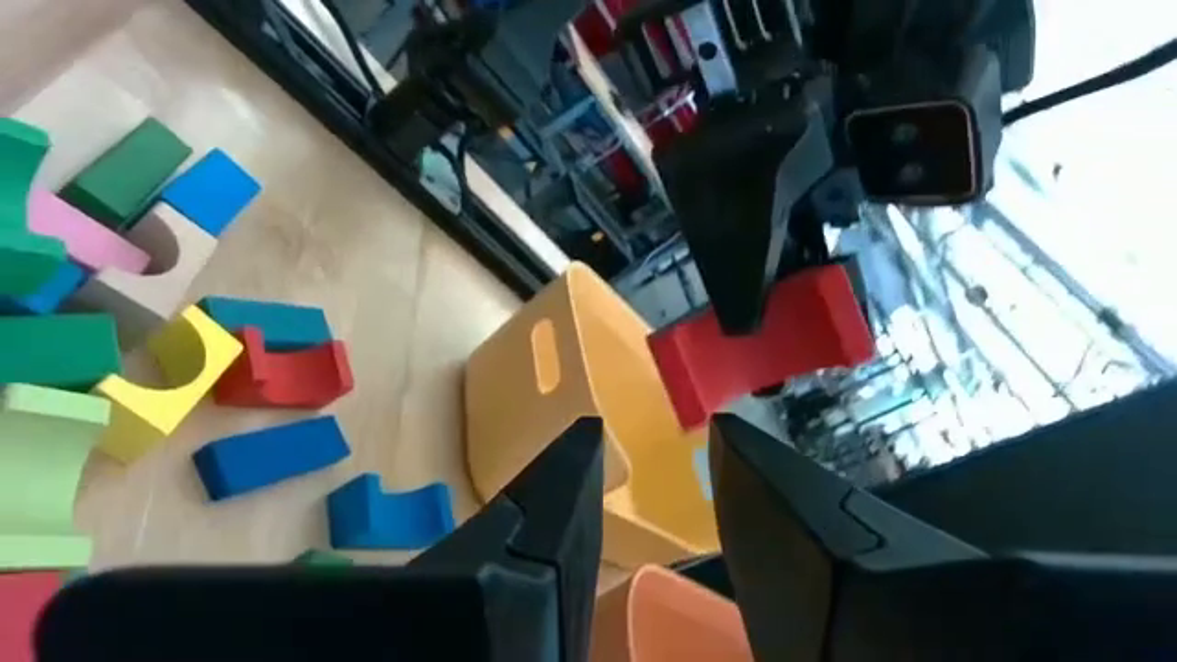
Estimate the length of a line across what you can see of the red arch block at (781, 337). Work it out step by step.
True size ≈ 6.2 cm
Endpoints: (664, 384), (857, 307)
Size in pixels = √((857 − 664)² + (384 − 307)²) = 208 px
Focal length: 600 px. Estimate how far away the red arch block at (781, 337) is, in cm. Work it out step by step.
Depth = focal length × true size / size in pixels = 600 × 6.2 / 208 = 17.9 cm
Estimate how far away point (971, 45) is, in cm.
24.0
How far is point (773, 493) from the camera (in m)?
0.074
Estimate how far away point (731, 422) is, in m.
0.101
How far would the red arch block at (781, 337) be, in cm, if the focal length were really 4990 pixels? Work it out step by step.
Depth = focal length × true size / size in pixels = 4990 × 6.2 / 208 = 148.7 cm
